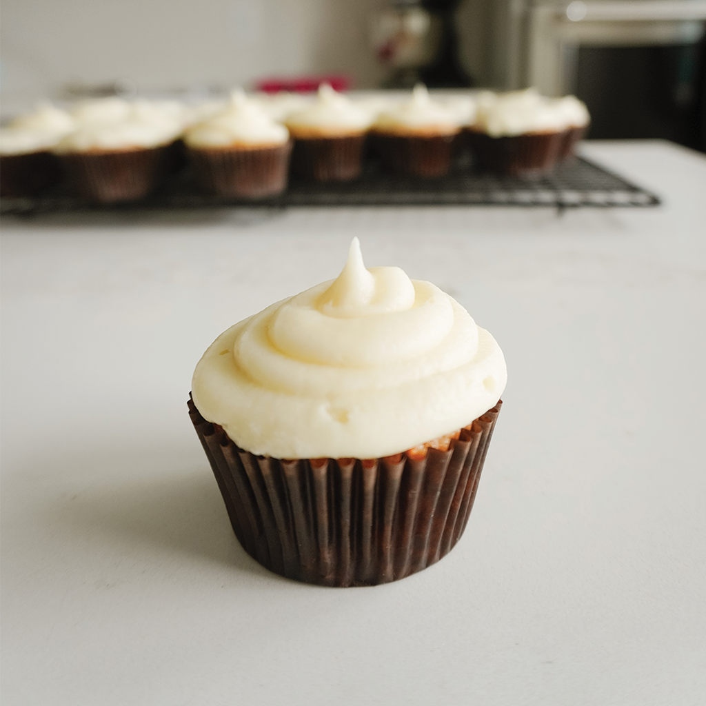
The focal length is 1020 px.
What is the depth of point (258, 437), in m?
0.22
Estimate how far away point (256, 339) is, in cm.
23.2
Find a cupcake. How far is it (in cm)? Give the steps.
Position in the image: (350, 425)
Opposite edges: (280, 571), (418, 281)
Size in the image = √((418 - 280)² + (571 - 281)²) = 321 px
Physical size ≈ 7.1 cm
Distance from the camera = focal length · physical size / size in the image = 1020 · 7.1 / 321 = 22.6 cm
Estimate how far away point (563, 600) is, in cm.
22.8
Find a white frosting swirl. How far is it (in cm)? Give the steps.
Position in the image: (351, 370)
Opposite edges: (192, 391), (499, 349)
Size in the image = √((499 - 192)² + (391 - 349)²) = 310 px
Physical size ≈ 6.7 cm
Distance from the camera = focal length · physical size / size in the image = 1020 · 6.7 / 310 = 22.0 cm
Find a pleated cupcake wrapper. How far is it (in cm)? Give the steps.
Position in the image: (347, 505)
Opposite edges: (227, 507), (472, 503)
Size in the image = √((472 - 227)² + (507 - 503)²) = 245 px
Physical size ≈ 5.5 cm
Distance from the camera = focal length · physical size / size in the image = 1020 · 5.5 / 245 = 22.9 cm
